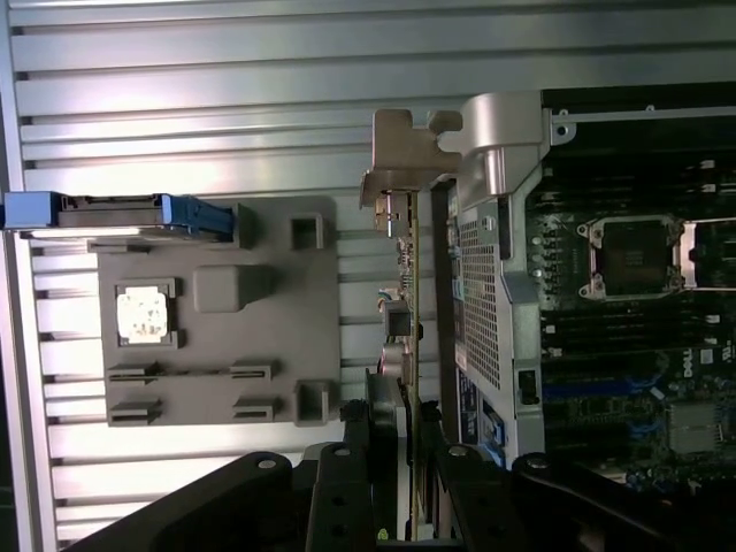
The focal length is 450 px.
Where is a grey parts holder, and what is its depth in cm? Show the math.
Position in the image: (221, 332)
Opposite edges: (101, 317), (338, 310)
Size in the image = √((338 - 101)² + (317 - 310)²) = 237 px
Physical size ≈ 21.7 cm
Depth = focal length · physical size / size in the image = 450 · 21.7 / 237 = 41.2 cm
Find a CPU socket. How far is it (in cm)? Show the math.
Position in the image: (635, 250)
Opposite edges: (589, 259), (679, 257)
Size in the image = √((679 - 589)² + (259 - 257)²) = 90 px
Physical size ≈ 8.2 cm
Depth = focal length · physical size / size in the image = 450 · 8.2 / 90 = 41.0 cm
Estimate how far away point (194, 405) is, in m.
0.417
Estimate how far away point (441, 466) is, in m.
0.104
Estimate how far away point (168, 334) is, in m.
0.401
